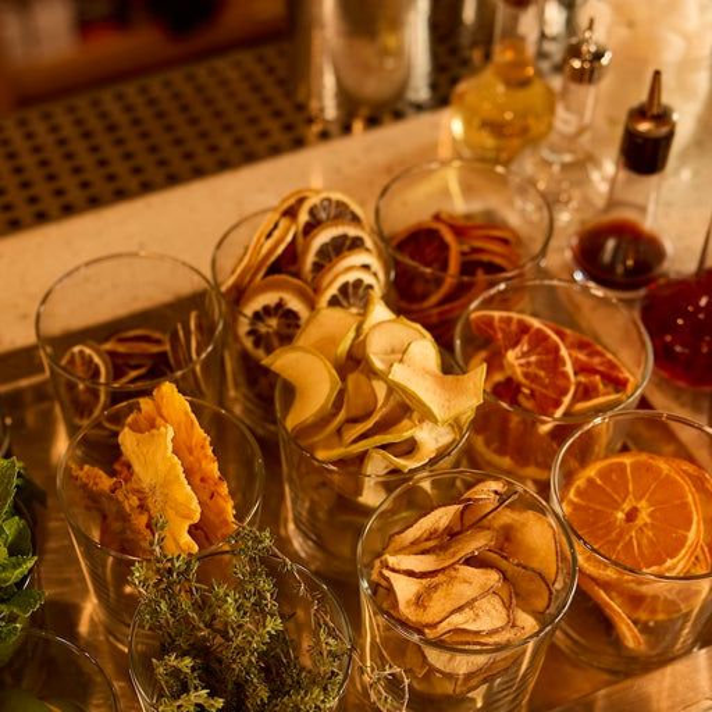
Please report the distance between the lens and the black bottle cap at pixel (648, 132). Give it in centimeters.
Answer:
88.3 centimetres
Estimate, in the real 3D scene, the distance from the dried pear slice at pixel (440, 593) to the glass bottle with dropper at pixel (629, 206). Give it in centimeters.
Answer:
30.7 centimetres
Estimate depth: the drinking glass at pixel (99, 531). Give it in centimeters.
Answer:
77.5 centimetres
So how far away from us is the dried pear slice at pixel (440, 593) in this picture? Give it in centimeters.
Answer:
71.1 centimetres
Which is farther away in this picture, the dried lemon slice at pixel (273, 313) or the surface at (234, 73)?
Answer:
the surface at (234, 73)
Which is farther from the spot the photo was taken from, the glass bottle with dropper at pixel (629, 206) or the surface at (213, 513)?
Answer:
the glass bottle with dropper at pixel (629, 206)
